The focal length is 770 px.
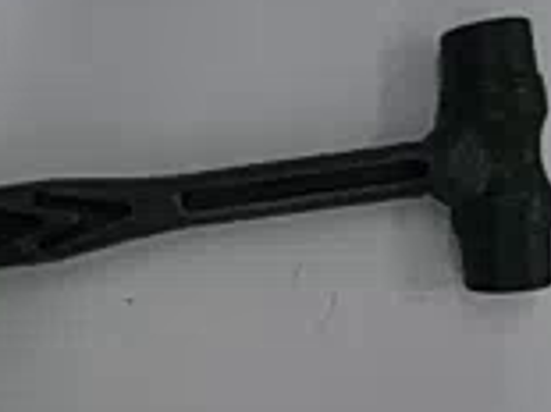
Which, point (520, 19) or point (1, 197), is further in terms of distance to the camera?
point (520, 19)

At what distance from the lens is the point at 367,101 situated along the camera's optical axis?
8.86 inches

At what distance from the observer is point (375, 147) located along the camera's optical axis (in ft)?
0.739

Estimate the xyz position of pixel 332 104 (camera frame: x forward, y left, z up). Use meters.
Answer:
(0.222, -0.014, 0.028)

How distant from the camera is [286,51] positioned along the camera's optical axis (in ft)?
0.717

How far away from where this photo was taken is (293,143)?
8.63 inches

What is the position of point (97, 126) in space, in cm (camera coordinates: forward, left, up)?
(20.4, 4.8, 2.2)

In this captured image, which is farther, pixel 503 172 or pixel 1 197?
pixel 503 172

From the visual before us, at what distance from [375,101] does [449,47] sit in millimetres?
23

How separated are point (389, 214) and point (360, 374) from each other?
0.150 ft

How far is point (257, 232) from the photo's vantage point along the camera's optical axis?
21.6cm

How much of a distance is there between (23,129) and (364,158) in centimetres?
8.9

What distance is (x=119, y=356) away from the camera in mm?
206

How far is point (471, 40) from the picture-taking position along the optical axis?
0.216 meters

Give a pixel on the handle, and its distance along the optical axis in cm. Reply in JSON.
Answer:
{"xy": [101, 214], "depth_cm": 18.9}

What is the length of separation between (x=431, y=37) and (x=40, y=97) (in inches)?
4.29

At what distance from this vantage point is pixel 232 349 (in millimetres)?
214
